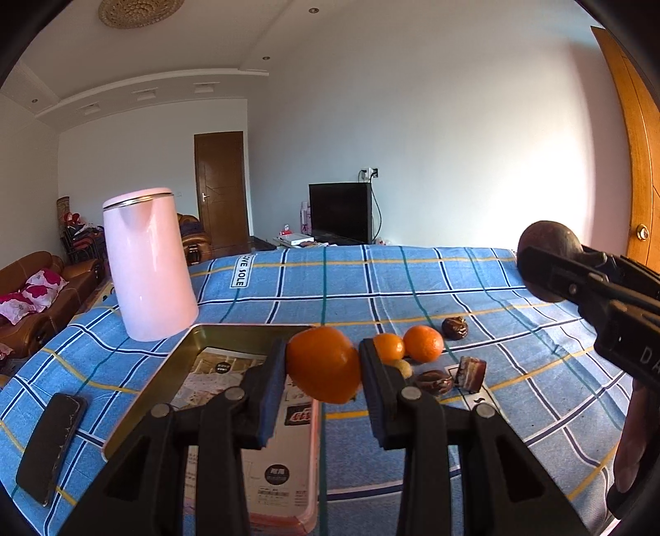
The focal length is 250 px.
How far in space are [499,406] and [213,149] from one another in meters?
4.650

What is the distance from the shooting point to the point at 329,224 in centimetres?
206.4

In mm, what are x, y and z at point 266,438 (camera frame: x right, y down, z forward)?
(-17, 48, 66)

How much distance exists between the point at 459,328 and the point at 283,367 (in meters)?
0.268

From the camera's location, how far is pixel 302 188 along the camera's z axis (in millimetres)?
2631

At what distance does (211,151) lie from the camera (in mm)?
3592

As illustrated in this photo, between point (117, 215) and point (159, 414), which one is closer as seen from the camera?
point (159, 414)

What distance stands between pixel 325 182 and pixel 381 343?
2246 mm

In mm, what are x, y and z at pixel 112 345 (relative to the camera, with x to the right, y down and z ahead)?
(-325, 98, 280)

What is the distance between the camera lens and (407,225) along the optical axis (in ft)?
5.258

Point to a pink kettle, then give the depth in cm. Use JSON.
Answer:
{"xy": [149, 264], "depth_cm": 28.6}

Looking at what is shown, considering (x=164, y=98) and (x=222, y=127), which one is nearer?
(x=164, y=98)

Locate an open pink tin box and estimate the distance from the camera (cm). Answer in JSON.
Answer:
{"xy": [247, 330], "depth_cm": 27.0}

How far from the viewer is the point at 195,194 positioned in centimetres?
366.3

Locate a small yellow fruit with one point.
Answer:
(403, 366)

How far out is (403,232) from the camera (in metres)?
1.648

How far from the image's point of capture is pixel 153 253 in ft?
0.948

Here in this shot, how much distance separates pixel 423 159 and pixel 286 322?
1.453 m

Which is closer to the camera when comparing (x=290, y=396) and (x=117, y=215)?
(x=290, y=396)

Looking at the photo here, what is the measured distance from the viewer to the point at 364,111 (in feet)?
5.223

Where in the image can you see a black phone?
(51, 445)
